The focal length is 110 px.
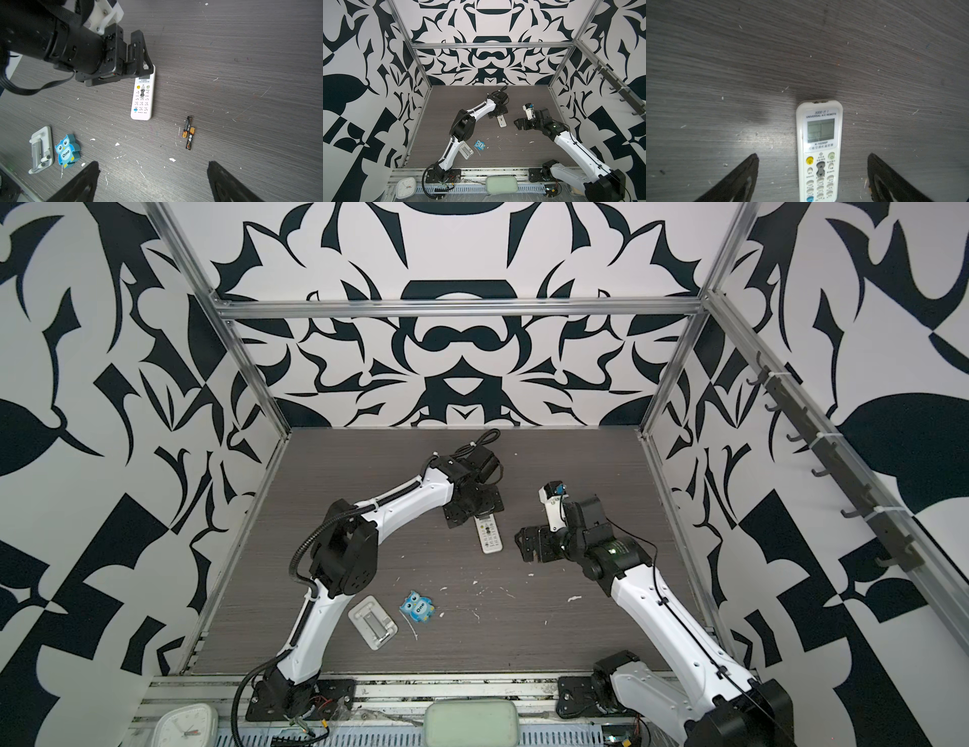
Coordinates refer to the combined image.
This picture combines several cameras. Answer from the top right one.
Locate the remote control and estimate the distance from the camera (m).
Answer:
[819,151], 0.125 m

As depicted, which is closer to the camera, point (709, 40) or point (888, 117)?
point (709, 40)

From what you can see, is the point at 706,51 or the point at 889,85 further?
the point at 889,85

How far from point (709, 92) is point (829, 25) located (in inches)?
5.18

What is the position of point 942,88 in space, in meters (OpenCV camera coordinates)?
(0.210, -0.012, 0.181)

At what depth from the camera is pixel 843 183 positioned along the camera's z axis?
0.177 metres

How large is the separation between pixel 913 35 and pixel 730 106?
22.9cm

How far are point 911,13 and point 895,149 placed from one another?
185 mm

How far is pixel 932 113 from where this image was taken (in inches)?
7.45

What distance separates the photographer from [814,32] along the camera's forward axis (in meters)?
0.114

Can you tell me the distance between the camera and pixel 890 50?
141mm

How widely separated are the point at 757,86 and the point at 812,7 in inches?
3.54

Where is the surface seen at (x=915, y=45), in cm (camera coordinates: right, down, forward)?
(13.6, -6.3, 14.8)

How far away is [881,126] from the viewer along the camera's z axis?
168mm

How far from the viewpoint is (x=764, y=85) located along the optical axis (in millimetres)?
114

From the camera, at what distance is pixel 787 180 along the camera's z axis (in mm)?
150

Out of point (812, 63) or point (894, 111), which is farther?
point (894, 111)

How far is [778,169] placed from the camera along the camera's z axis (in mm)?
142
